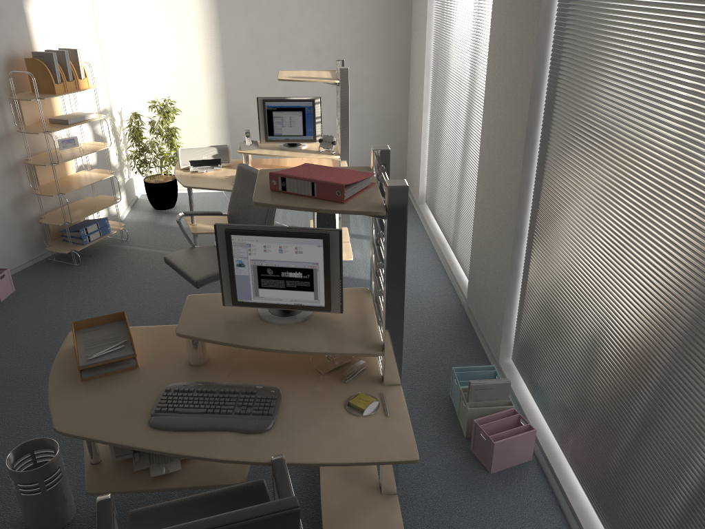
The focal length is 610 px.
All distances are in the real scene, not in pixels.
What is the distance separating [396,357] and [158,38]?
16.6 ft

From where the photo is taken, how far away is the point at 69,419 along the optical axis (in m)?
2.26

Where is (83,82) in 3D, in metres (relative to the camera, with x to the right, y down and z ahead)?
(-2.17, -1.47, 4.92)

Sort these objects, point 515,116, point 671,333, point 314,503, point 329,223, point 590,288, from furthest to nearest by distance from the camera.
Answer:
point 329,223 → point 515,116 → point 314,503 → point 590,288 → point 671,333

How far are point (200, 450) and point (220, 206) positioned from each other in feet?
14.9

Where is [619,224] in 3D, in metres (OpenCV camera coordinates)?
(1.03, -0.15, 2.36)

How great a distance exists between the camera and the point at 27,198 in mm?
5044

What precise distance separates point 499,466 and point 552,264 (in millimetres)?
1032

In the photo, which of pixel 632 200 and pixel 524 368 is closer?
pixel 632 200

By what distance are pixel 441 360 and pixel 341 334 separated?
1.53 meters

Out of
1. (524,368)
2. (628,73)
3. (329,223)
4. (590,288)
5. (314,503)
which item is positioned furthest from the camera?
(329,223)

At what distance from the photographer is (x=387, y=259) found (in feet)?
7.22

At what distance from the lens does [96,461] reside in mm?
2673

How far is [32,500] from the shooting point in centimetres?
259

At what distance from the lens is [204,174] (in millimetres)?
4979

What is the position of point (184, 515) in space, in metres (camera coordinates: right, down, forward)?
(-0.58, 0.86, 2.09)

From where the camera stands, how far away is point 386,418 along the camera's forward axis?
7.42 ft

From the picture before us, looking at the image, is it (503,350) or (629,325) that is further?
(503,350)

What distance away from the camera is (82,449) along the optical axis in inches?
124

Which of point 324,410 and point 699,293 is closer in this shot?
point 699,293

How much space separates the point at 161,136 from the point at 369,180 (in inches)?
173

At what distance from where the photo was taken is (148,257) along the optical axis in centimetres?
527

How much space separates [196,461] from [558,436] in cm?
175
